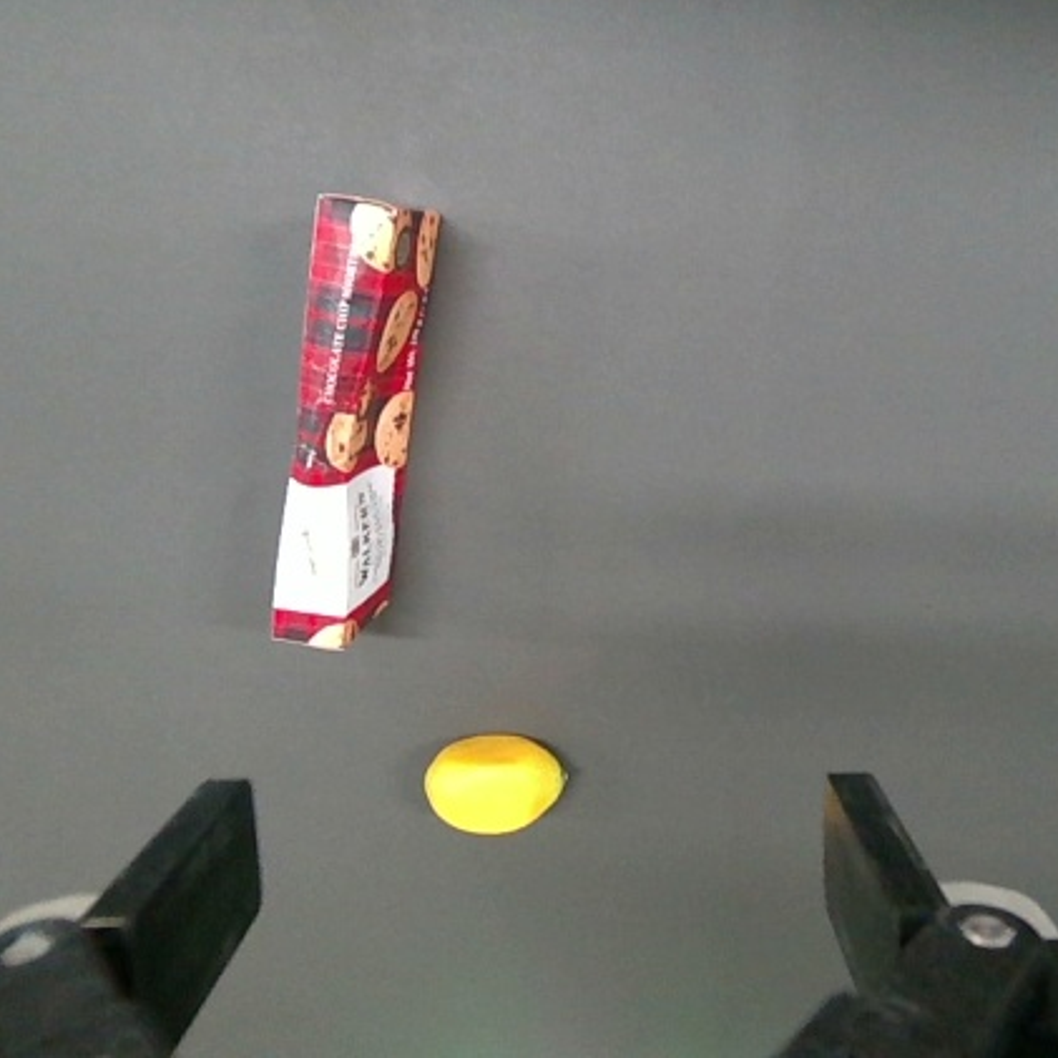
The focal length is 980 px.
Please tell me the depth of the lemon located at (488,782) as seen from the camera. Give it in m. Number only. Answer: 0.565
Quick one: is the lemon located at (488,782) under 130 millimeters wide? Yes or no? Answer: yes
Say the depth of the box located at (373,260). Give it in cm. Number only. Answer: 46.1
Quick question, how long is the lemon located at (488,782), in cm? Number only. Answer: 8.1
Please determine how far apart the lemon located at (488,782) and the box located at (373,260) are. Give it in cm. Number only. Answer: 30.3
